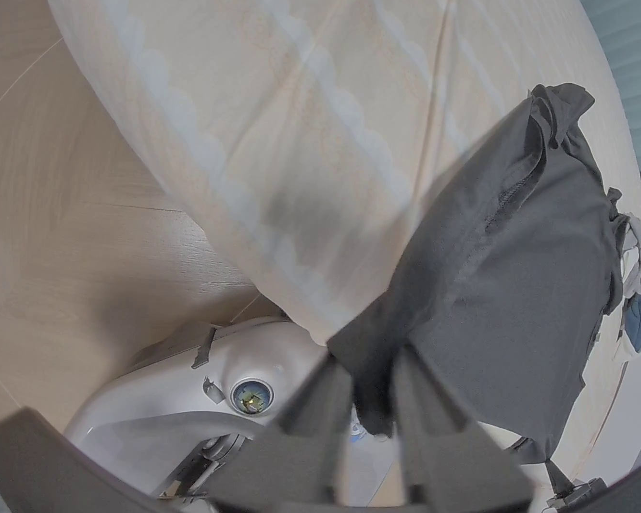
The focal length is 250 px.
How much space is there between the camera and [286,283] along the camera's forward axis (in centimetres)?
13.4

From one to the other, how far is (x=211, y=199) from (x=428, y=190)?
12.0 cm

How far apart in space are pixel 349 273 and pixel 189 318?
435 millimetres

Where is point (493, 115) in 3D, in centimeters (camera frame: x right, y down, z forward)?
(13.6, -11.0, 14.8)

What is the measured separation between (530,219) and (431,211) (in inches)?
5.48

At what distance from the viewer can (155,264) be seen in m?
0.446

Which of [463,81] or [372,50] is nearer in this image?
[372,50]

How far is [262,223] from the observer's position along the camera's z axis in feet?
0.391

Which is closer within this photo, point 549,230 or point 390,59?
point 390,59

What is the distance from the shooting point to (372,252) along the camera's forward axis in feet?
0.435

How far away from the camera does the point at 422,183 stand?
5.32 inches

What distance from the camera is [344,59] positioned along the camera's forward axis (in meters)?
0.111

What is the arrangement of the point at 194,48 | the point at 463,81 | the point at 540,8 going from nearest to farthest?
the point at 194,48
the point at 463,81
the point at 540,8

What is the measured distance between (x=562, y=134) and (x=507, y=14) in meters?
0.159

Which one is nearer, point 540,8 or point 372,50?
point 372,50

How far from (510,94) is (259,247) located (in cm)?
24.7

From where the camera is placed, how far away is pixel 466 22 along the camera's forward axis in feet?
0.428

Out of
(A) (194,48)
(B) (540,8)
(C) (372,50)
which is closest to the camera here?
(A) (194,48)

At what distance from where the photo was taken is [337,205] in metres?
0.124

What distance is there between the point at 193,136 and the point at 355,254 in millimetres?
98

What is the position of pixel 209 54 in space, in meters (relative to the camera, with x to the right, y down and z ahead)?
(-0.058, -0.092, 0.093)

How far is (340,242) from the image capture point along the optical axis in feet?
0.418

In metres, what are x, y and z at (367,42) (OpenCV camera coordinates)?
(0.023, -0.127, 0.113)
